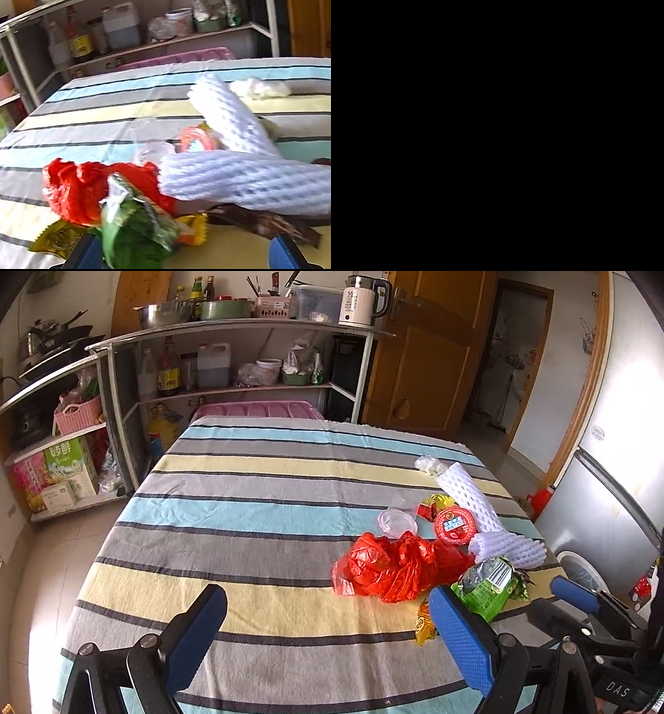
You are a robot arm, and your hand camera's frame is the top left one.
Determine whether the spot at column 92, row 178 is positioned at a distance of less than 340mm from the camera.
Yes
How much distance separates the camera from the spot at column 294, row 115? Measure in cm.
28.7cm
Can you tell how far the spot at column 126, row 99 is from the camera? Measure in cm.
43.4cm
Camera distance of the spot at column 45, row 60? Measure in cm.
124.2cm
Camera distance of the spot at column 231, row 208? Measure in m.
0.179m
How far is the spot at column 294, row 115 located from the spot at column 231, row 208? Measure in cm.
16.1cm
